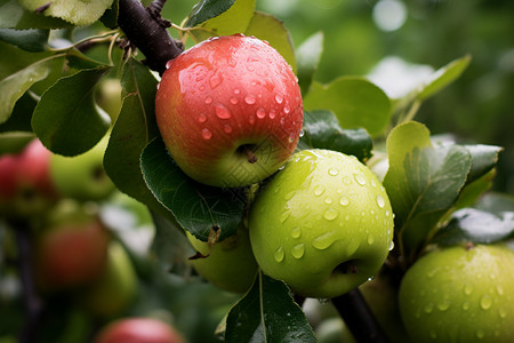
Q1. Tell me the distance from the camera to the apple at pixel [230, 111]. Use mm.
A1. about 392 mm

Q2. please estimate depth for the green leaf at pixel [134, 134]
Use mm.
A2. about 433 mm

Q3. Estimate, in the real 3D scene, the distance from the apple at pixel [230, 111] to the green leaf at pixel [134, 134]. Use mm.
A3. about 66 mm

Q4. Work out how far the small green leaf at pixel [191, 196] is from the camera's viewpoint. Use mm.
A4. about 414 mm

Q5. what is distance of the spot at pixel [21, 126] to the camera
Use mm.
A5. about 485 mm

